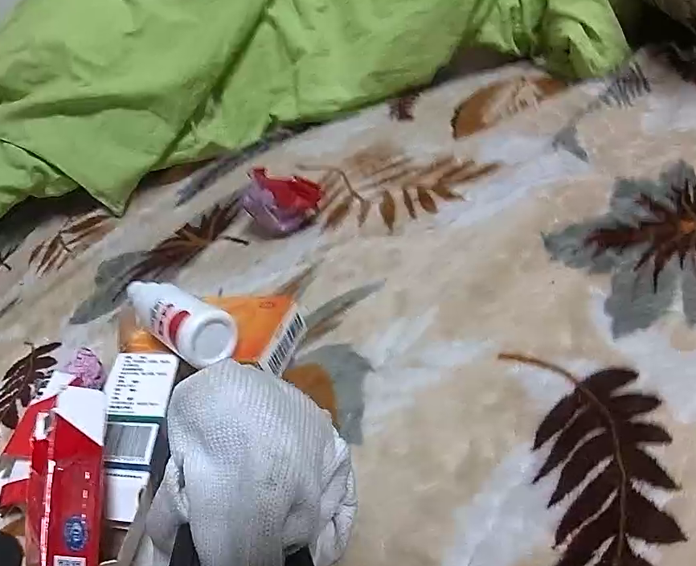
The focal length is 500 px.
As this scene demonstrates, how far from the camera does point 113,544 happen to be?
168 mm

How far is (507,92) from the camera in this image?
46.9 centimetres

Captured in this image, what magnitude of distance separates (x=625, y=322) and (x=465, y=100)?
13.27 inches

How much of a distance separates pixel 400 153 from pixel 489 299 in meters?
0.204

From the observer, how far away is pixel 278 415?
0.107 metres

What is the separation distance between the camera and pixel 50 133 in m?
0.479

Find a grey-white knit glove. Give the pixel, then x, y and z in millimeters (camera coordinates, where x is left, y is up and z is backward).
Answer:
(252, 466), at (19, -38, -96)

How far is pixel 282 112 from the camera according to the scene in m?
0.537

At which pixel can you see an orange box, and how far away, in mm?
(268, 321), 246 mm

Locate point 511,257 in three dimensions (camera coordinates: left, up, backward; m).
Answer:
(-0.091, 0.018, -0.265)

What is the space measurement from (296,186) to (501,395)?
19.8 cm

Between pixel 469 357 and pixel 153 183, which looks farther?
pixel 153 183

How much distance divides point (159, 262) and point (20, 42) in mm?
395

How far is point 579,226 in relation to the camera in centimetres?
27.1

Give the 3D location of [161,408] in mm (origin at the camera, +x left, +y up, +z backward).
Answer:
(84, -56, -208)

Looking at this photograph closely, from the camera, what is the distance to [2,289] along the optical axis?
1.533 ft

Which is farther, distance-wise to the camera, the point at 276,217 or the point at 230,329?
the point at 276,217

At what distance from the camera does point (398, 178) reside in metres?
0.375

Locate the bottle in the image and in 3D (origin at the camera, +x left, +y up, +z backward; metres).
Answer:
(180,321), at (0.077, -0.017, -0.219)

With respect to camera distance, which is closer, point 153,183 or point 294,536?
point 294,536
